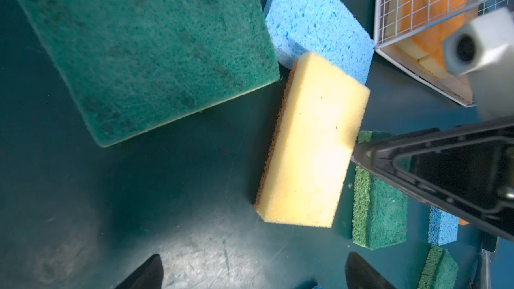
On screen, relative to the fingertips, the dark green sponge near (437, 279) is lower.
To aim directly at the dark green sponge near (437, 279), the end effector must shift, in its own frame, down.
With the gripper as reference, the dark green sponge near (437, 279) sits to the right.
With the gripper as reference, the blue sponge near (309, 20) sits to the right.
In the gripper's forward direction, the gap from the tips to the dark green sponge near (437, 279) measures 10.1 centimetres.
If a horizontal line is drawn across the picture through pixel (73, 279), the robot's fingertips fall above it.
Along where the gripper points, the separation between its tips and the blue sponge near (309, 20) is 11.1 centimetres.
